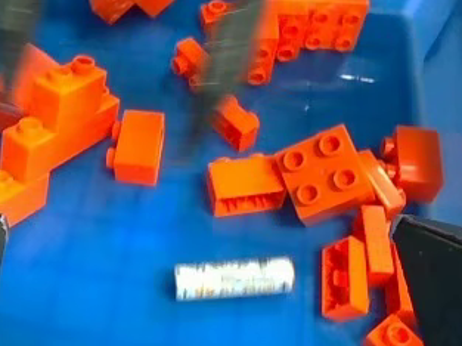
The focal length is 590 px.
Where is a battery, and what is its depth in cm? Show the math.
Position in the image: (233, 280)
Endpoints: (175, 283), (294, 274)
Size in the image = √((294 - 175)² + (283 - 274)²) = 119 px
True size ≈ 4.4 cm
Distance from the camera = focal length × true size / size in the image = 590 × 4.4 / 119 = 21.8 cm
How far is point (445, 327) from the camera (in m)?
0.086
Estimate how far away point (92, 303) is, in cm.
22.0
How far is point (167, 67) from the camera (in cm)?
28.5
